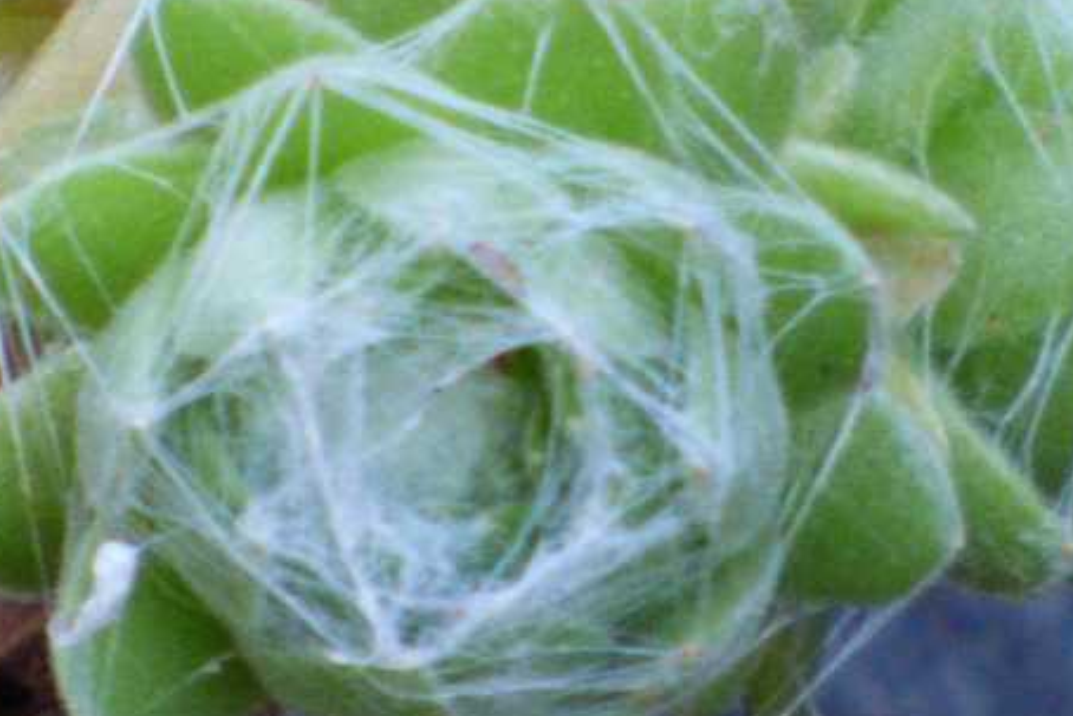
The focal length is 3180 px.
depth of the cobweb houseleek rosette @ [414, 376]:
44 mm
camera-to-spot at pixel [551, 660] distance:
46 mm
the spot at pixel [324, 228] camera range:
45 mm
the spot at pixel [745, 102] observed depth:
47 mm
